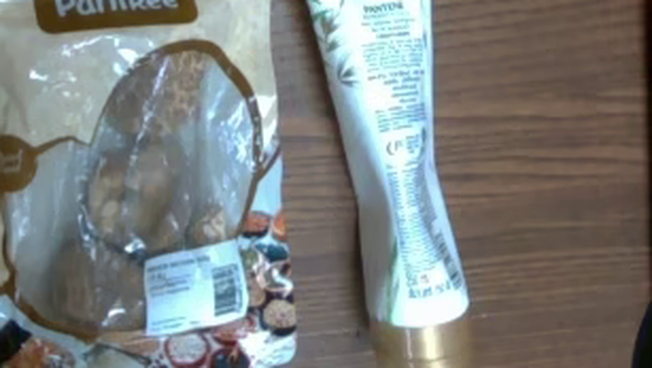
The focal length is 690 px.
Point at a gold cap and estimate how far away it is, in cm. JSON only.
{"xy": [423, 354], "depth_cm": 31.1}
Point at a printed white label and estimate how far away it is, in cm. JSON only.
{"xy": [194, 279], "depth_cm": 31.5}
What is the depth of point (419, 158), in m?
0.32
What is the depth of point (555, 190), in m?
0.38
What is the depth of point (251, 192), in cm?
32.6
